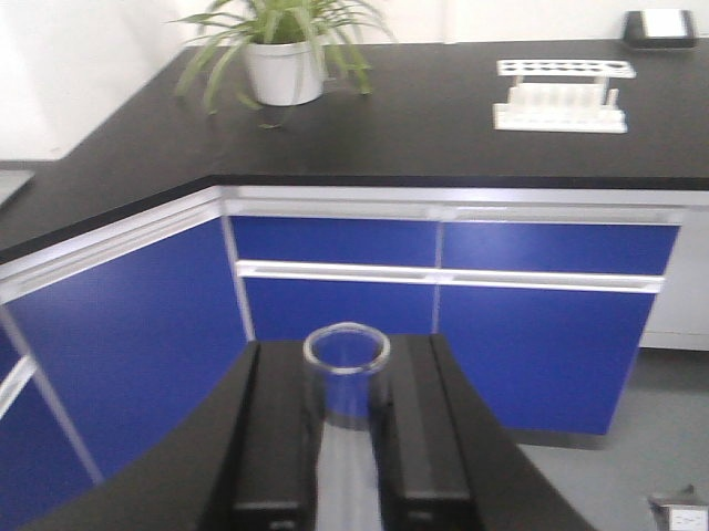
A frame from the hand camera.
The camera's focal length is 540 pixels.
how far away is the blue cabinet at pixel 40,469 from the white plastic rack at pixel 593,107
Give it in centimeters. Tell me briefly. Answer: They're about 113.5 cm apart.
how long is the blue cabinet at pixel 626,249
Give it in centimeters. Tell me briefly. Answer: Approximately 37.3 cm.
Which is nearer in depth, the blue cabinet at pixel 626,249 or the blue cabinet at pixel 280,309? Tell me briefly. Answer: The blue cabinet at pixel 626,249, by the look of it.
